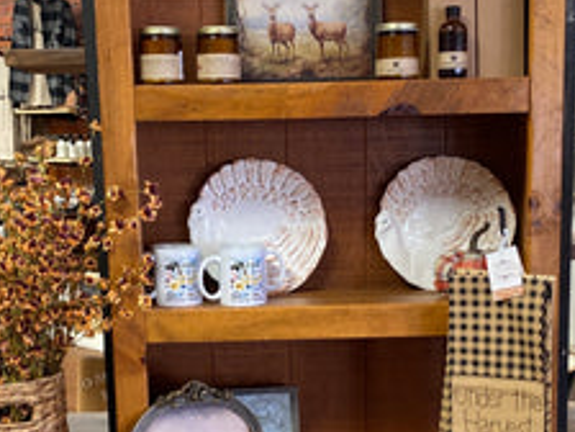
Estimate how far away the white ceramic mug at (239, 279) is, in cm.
184.0
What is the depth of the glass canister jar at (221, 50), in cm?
183.0
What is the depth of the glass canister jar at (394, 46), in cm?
181.7
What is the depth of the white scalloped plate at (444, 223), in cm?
200.2
